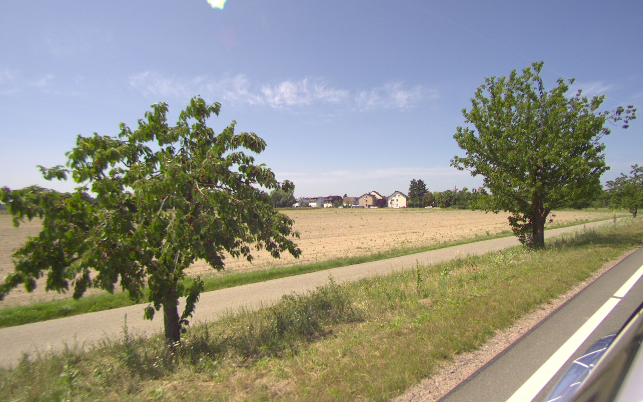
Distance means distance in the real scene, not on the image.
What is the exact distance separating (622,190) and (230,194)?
46.4 metres

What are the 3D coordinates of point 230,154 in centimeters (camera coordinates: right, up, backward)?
(-141, 67, -540)

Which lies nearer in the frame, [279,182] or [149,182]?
[149,182]

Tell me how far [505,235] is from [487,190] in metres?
14.4

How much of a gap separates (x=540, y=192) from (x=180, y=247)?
14592 mm

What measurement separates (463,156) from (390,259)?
19.1 ft

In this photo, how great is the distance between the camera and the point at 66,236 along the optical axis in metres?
4.19

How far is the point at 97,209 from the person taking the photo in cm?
440

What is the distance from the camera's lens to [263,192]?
5097mm

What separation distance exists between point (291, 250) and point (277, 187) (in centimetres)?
1475

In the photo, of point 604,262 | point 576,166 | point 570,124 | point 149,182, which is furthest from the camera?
point 570,124

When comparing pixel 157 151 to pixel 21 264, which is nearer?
pixel 21 264

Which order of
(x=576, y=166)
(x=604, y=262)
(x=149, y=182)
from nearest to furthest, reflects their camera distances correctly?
(x=149, y=182) → (x=604, y=262) → (x=576, y=166)

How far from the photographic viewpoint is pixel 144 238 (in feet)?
12.2

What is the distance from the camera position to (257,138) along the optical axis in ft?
15.8

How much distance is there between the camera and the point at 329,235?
27680 mm

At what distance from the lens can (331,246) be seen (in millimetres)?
21193

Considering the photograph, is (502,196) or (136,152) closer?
(136,152)

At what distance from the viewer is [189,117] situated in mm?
5126

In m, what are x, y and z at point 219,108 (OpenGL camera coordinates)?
(-1.26, 1.10, -4.28)

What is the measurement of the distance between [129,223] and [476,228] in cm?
3570

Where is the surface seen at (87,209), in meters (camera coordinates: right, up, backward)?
(-3.53, -0.18, -5.13)

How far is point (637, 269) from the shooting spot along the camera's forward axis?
7.15 metres
